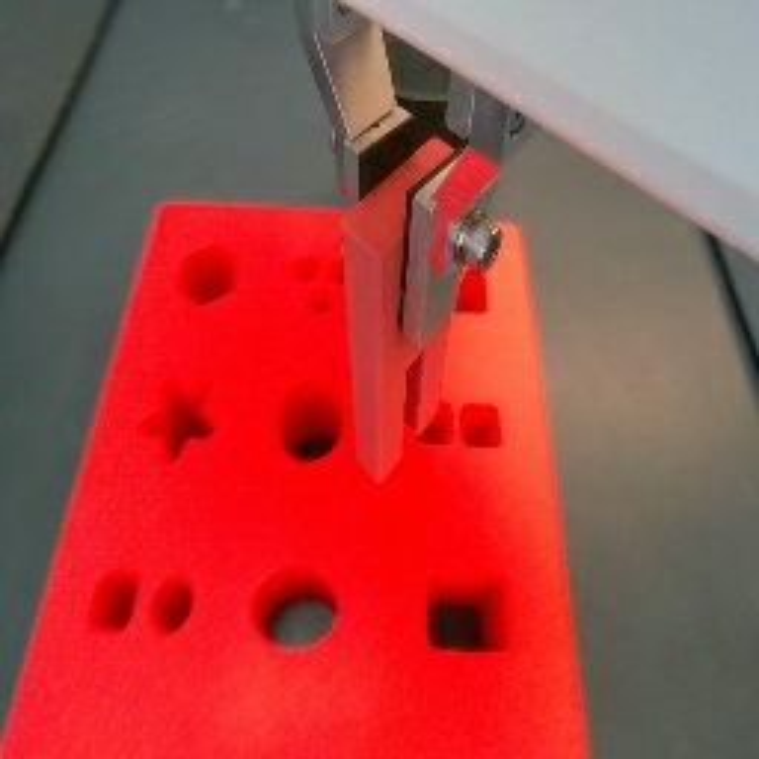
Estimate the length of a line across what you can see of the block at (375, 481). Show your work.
Actual span ≈ 22.9 cm
Endpoints: (78, 481), (552, 481)
Apparent span = 552 - 78 = 474 px
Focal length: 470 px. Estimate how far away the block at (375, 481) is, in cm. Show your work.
Depth = focal length * actual span / apparent span = 470 * 22.9 / 474 = 22.7 cm
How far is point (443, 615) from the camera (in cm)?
24.4
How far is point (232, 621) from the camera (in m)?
0.20
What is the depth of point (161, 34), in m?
0.45
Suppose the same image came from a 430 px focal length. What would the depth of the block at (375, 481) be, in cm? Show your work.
Depth = focal length * actual span / apparent span = 430 * 22.9 / 474 = 20.8 cm
